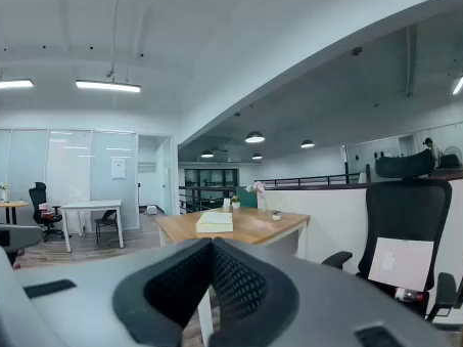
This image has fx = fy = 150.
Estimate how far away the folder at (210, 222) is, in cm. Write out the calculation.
Real span ≈ 23.3 cm
Endpoints: (197, 222), (232, 222)
Apparent span = 232 − 197 = 35 px
Depth = focal length × real span / apparent span = 150 × 23.3 / 35 = 99.9 cm
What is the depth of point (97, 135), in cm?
313.3
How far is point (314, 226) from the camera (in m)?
1.062
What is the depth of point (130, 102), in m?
3.520
